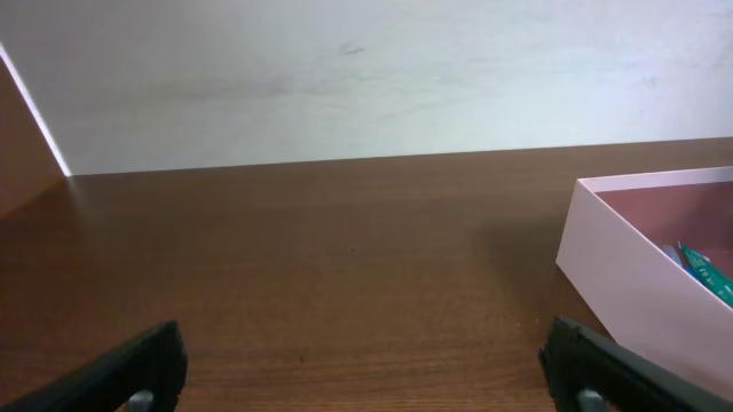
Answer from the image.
Query: How far left/right must the TCP travel to sit in line with the green packet at (695, 259)? A rough figure will do.
Result: 30 centimeters to the right
Query: Compute the distance along the gripper's forward axis from the finger tips to the green packet at (695, 259). A rough figure will do.
Result: 21 centimeters
